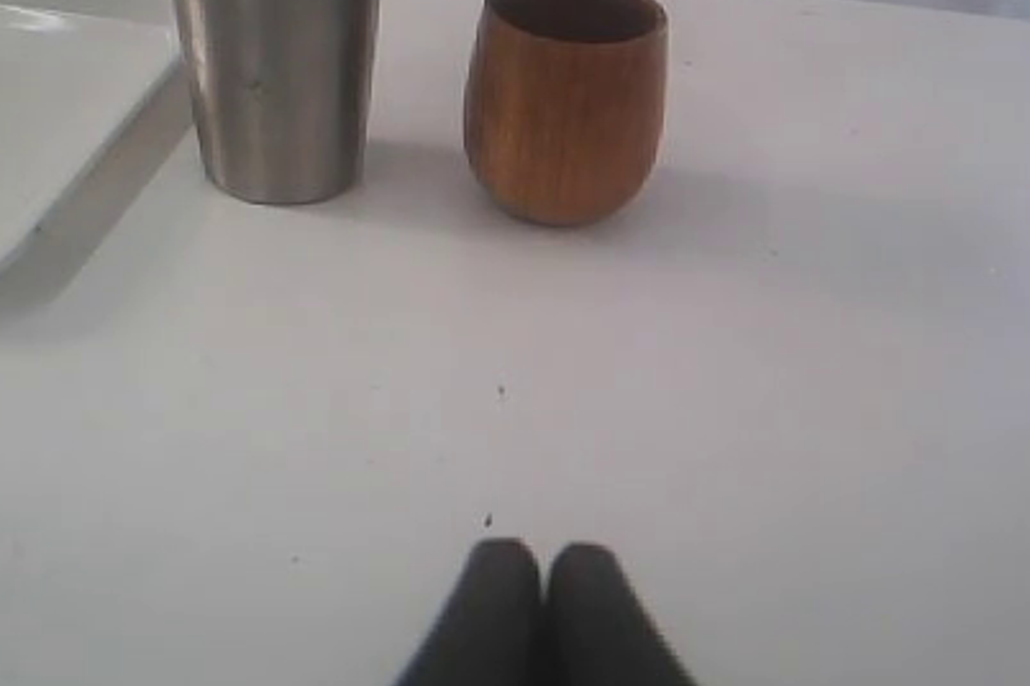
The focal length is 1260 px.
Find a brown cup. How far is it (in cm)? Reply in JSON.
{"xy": [564, 95], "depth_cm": 44.6}
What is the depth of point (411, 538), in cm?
35.0
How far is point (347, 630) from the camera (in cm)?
32.2
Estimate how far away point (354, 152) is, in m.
0.496
